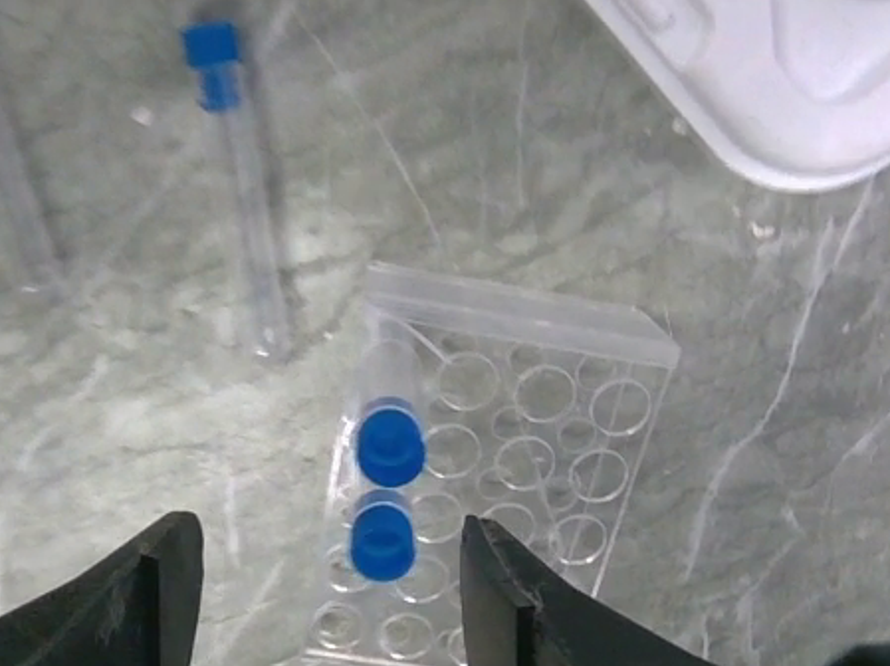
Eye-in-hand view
How far off are the gripper fingertips from the blue-capped vial at (381, 532)? Round it. Write numbers in words.
two centimetres
